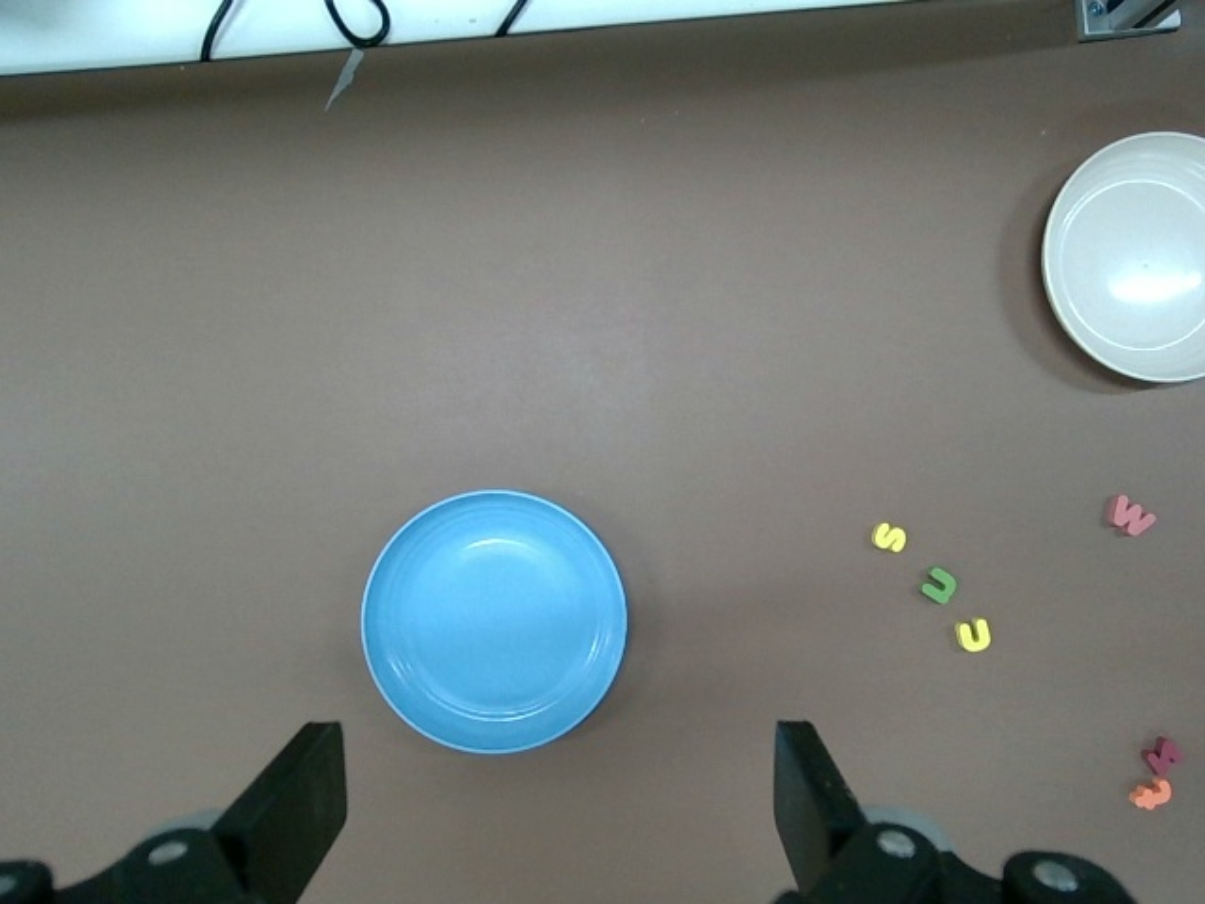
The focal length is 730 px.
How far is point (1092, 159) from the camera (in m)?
0.574
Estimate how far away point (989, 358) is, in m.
0.587
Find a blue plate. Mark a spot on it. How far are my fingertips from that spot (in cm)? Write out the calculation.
Where the fingertips would meet: pixel (562, 736), depth: about 16.4 cm
Blue plate: pixel (496, 611), depth: about 56.6 cm
Ahead = object depth - fingertip depth = 56.6 - 16.4 = 40.2 cm
Right of the fingertips: about -7.7 cm
Down from the fingertips: about 5.5 cm
Distance = sqrt(ahead^2 + right^2 + down^2) = sqrt(40.2^2 + (-7.7)^2 + 5.5^2) = 41.3 cm
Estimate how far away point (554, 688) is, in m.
0.563
